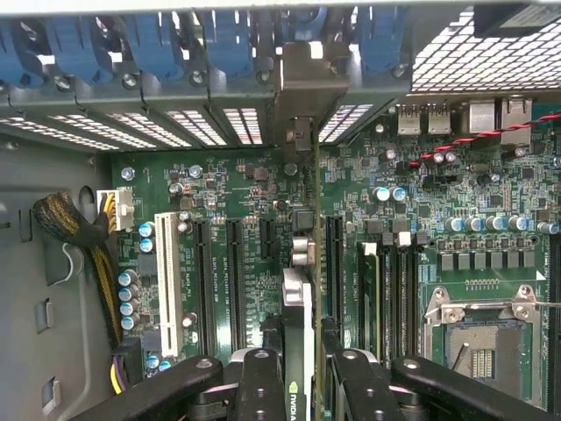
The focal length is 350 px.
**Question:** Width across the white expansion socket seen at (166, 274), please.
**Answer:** 0.5 in

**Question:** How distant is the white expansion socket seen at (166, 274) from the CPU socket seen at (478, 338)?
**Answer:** 7.9 in

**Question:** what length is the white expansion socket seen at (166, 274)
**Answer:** 3.4 in

